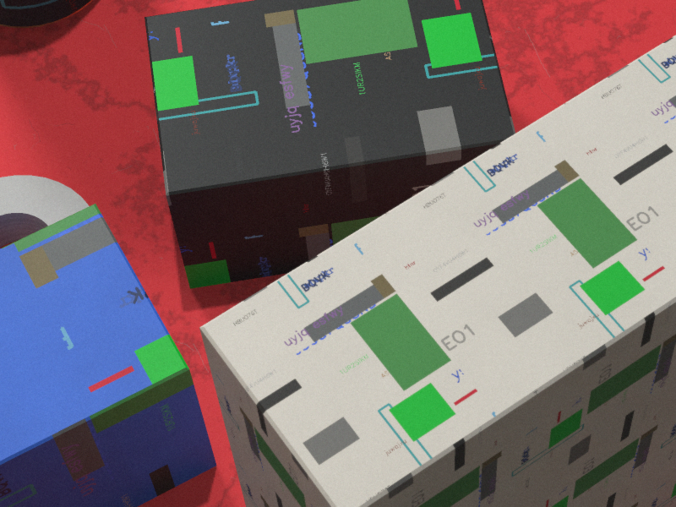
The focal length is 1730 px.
The real-world distance between pixel <244, 206> and the box at <313, 121> is approximately thirty-seven millimetres.
distance from pixel <74, 269> to pixel <156, 323> is roughly thirty-four millimetres
The depth at pixel <156, 323> is five hundred forty millimetres.
The estimated depth of pixel <118, 422> from the camera is five hundred thirty-five millimetres.
The distance from the camera to the box at <313, 121> is five hundred eighty-eight millimetres.
